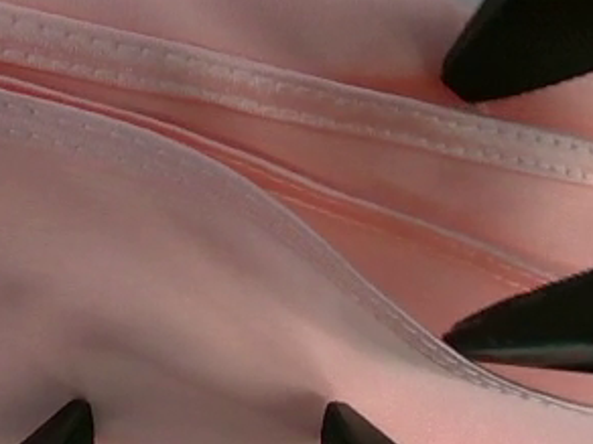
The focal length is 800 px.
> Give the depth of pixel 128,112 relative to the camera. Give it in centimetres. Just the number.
12.3
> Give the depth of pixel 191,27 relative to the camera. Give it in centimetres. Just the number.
12.5
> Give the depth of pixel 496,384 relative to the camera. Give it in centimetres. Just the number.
14.9
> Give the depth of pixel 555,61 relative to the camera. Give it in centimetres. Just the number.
12.9
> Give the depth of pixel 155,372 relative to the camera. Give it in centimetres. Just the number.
14.0
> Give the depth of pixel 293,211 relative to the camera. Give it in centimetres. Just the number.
13.1
